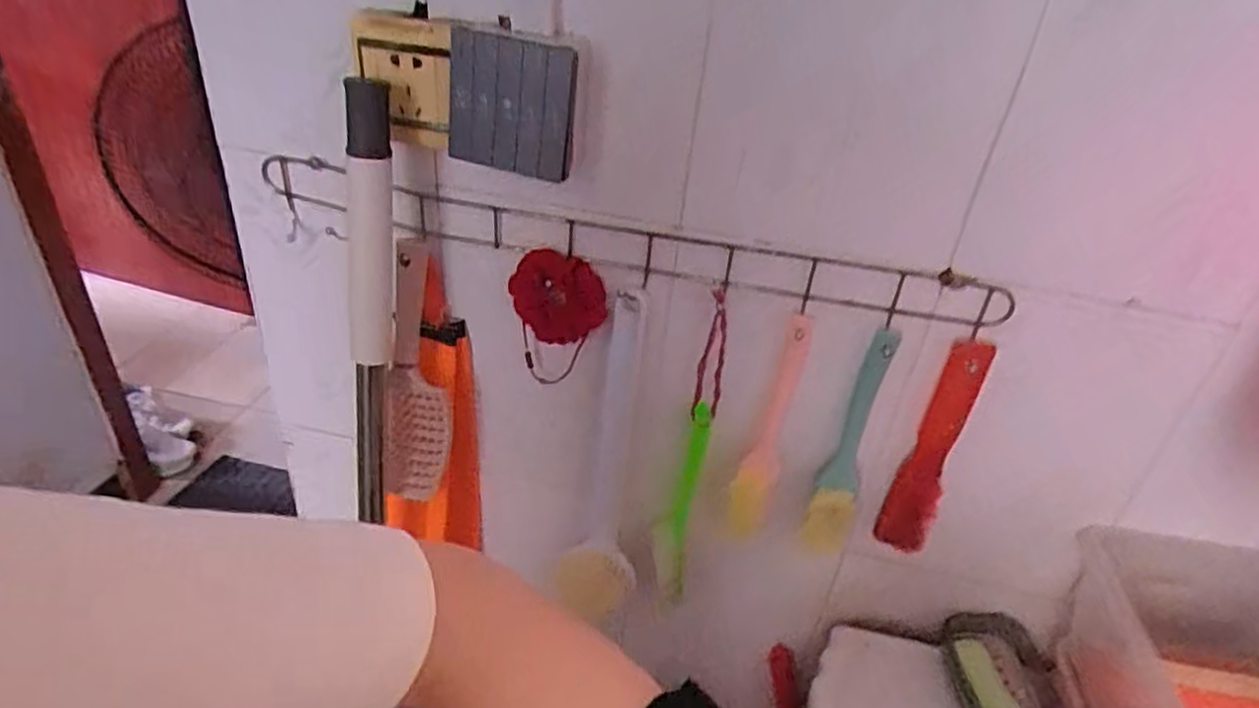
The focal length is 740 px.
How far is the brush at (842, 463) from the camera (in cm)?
59.5
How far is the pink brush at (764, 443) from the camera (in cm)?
61.3
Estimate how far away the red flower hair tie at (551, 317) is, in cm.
59.8
